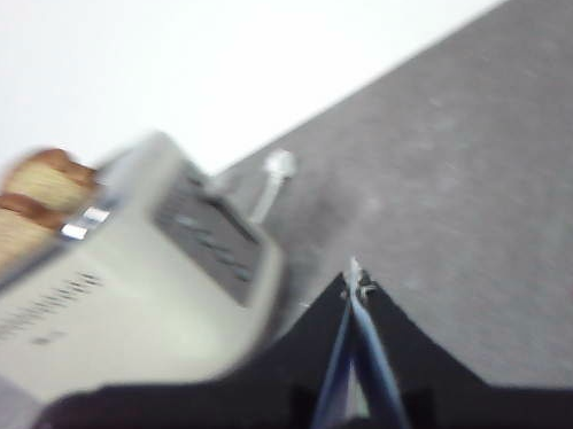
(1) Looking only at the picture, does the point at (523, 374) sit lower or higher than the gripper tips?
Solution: lower
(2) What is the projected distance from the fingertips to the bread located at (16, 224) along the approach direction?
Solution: roughly 9.4 in
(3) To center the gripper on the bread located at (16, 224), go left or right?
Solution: left
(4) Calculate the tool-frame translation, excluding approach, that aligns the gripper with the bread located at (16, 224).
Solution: left: 9.9 in and down: 3.8 in
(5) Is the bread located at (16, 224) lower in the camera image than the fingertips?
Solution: no
